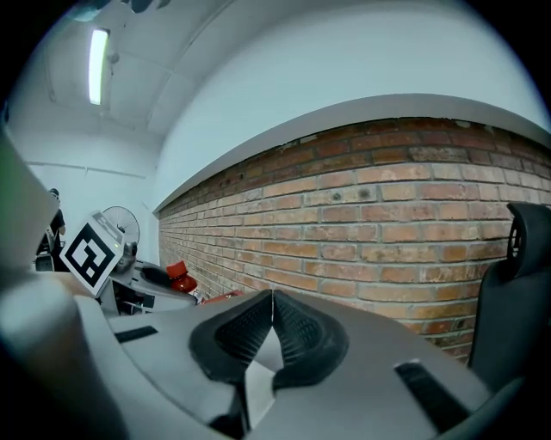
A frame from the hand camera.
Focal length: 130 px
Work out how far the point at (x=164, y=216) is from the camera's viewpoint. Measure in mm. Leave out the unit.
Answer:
1602
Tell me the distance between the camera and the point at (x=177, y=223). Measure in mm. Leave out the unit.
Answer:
1161
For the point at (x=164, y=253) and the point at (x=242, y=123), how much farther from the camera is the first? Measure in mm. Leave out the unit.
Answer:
1081
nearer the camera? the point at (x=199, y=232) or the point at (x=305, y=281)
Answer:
point at (x=305, y=281)
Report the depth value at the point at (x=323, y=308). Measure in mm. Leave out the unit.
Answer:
73
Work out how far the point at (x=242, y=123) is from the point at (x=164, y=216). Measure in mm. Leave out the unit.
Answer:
1975
